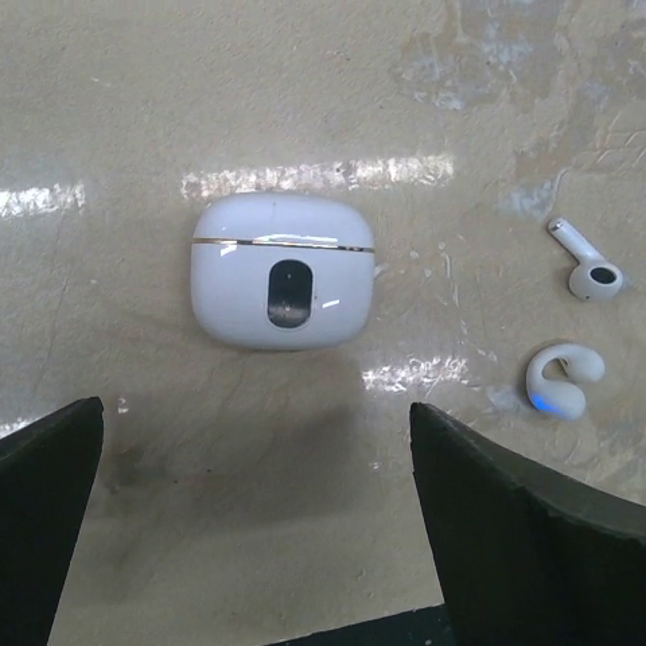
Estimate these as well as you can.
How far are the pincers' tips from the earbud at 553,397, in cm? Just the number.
10.3
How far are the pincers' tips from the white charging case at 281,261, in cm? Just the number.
4.3
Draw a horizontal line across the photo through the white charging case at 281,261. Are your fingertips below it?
yes
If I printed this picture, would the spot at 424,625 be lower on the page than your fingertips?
yes
